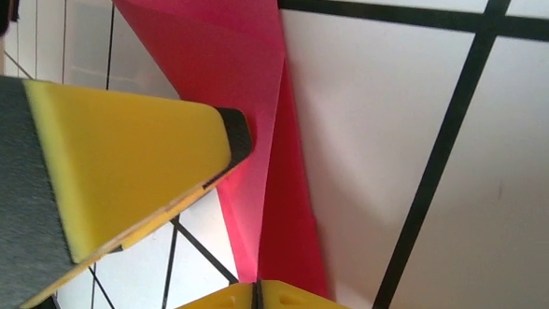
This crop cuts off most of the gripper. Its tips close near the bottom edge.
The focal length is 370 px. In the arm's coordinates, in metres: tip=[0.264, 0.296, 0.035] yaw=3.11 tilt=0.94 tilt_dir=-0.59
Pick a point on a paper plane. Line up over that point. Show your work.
Paper plane: pixel (232, 60)
Where the gripper would land: (316, 280)
Error right in the image ≈ -0.030 m
Error up in the image ≈ 0.070 m
Image right, in the arm's axes = (cos(yaw), sin(yaw)) = (cos(3.11), sin(3.11)) = (-1.000, 0.032)
Image up, in the arm's axes = (-sin(yaw), cos(yaw)) = (-0.032, -1.000)
Move = error right · image right + error up · image up = -0.030 · (-1.000, 0.032) + 0.070 · (-0.032, -1.000) = (0.028, -0.071) m
Goal = tip + move = (0.264, 0.296) + (0.028, -0.071) = (0.292, 0.225) m
Length of the move = √(0.028² + (-0.071)²) = 0.076 m
Lined up before moving (within 0.02 m)? 0.076 ≥ 0.02, so no
